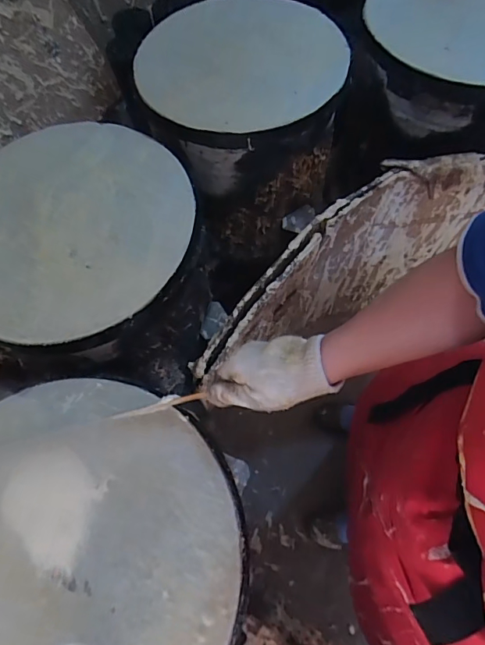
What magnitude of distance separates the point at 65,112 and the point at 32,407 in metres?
1.005

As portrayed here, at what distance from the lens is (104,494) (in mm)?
503

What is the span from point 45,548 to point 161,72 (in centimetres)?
74.0

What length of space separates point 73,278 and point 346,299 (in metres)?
0.931

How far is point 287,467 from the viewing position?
1.369 meters

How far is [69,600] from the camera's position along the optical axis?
0.468 metres

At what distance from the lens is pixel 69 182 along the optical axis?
2.165 feet

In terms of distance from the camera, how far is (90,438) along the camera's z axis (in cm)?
52.6

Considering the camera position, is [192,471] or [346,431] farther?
[346,431]

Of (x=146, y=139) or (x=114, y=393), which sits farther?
(x=146, y=139)

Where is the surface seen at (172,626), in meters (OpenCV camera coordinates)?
(-0.069, 0.299, 0.465)

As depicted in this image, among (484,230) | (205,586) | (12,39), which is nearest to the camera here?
(484,230)

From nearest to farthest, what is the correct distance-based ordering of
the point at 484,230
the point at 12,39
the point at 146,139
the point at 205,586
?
the point at 484,230
the point at 205,586
the point at 146,139
the point at 12,39

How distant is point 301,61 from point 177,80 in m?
0.255

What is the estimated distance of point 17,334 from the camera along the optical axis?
59.3 cm

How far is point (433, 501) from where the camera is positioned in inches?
15.50

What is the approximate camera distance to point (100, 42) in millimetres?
1383

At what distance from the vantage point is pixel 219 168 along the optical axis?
81.4 centimetres

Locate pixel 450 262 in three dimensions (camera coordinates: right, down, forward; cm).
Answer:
(18.2, -5.4, 38.9)

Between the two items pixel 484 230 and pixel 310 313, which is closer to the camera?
pixel 484 230

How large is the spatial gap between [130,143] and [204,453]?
495mm

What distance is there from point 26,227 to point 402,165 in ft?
2.087

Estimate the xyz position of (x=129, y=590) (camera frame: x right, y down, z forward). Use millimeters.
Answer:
(-115, 268, 470)
